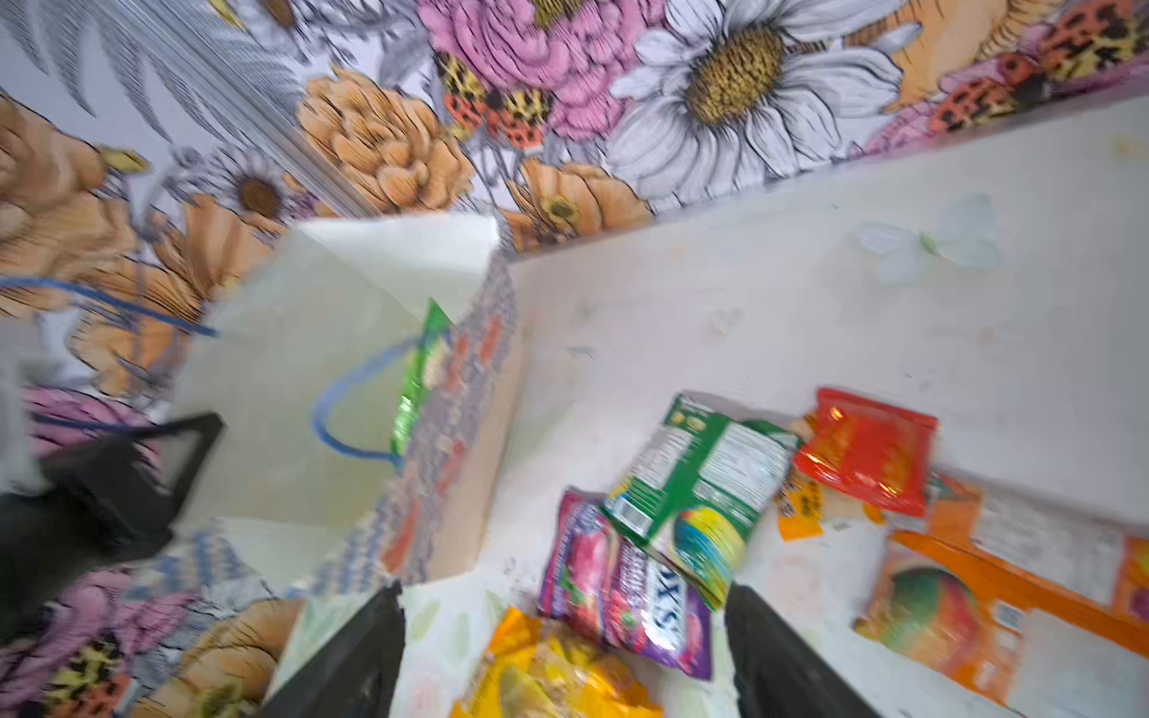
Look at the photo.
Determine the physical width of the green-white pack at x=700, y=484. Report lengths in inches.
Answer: 4.6
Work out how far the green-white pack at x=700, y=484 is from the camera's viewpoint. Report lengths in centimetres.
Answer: 35.4
